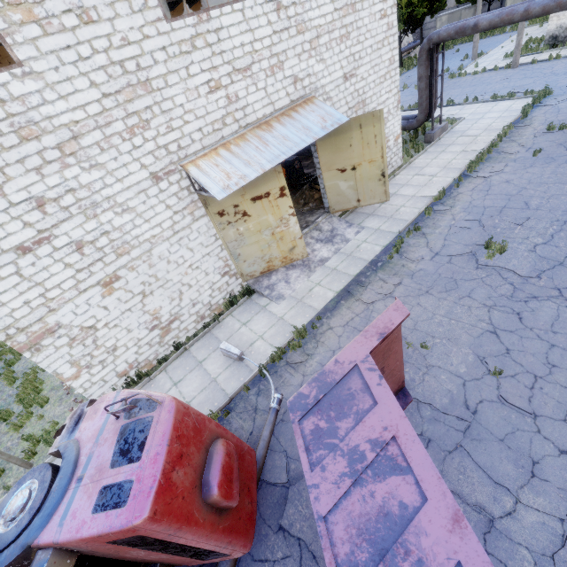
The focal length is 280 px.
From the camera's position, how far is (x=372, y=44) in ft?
39.9

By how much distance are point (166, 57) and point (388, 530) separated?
10.6m

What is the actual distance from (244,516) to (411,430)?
374 cm

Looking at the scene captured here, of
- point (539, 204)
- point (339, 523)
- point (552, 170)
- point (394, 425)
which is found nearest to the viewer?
point (339, 523)

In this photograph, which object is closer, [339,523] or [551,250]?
[339,523]

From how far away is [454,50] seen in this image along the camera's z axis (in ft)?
121

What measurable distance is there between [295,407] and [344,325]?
17.0ft

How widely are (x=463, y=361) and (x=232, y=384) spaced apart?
6337mm

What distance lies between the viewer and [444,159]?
1541cm

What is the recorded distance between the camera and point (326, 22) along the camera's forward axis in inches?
409

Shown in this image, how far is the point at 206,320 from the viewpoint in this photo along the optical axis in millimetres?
11117

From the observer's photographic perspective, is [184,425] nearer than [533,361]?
Yes

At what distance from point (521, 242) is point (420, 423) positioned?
7.26 m

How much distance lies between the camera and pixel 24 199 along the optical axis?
667cm

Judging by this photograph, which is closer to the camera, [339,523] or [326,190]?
[339,523]

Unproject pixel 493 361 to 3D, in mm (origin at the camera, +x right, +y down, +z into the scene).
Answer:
(5036, 1877, 6785)

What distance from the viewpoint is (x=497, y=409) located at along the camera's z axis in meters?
6.10

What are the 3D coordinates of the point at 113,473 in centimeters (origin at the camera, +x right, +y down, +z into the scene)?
(-252, 282, 421)

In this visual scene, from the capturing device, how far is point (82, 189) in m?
7.32

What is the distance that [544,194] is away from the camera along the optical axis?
10.8 meters

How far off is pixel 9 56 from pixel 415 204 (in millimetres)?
21658

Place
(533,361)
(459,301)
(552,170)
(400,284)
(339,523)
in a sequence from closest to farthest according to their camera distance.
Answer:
1. (339,523)
2. (533,361)
3. (459,301)
4. (400,284)
5. (552,170)

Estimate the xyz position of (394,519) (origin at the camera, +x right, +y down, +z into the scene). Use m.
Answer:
(1.16, 2.47, 2.97)
